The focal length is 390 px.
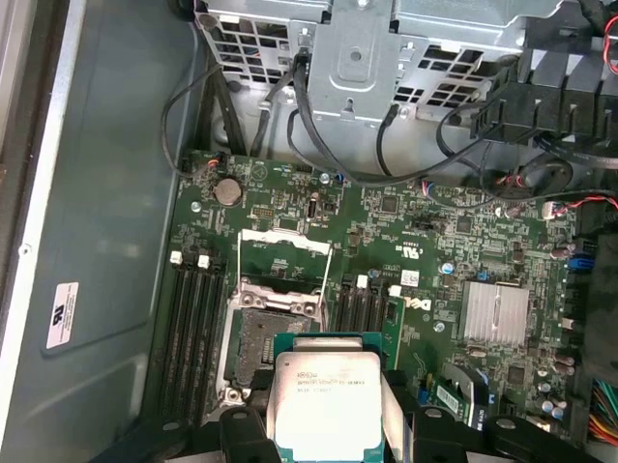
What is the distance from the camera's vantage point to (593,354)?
0.250 metres

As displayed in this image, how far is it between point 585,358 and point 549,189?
12.3 cm

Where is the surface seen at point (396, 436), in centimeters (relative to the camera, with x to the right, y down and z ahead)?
(2.9, 6.8, 12.5)

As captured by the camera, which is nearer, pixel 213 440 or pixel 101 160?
pixel 213 440

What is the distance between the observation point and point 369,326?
28.0cm

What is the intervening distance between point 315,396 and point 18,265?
12.5 cm

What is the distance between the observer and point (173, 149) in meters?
0.282

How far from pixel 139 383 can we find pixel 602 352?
317 millimetres

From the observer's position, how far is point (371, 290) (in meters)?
0.278

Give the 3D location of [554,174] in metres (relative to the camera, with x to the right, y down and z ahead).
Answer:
(0.187, -0.043, 0.291)

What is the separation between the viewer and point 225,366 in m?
0.283

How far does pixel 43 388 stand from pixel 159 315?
114mm

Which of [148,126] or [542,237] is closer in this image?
[148,126]

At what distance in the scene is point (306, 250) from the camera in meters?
0.291

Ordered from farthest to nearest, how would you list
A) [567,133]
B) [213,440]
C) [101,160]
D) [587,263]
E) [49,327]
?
[587,263] > [567,133] > [101,160] > [49,327] > [213,440]

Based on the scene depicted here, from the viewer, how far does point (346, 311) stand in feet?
0.925

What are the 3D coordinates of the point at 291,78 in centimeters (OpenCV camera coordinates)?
(-1.3, -11.3, 28.6)

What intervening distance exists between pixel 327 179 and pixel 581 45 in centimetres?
17.2

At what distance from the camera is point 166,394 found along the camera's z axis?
28.2cm

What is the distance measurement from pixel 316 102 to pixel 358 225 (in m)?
0.107

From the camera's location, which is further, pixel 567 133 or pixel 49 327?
pixel 567 133

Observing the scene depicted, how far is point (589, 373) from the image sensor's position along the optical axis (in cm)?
25.4

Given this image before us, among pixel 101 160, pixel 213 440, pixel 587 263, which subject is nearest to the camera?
pixel 213 440
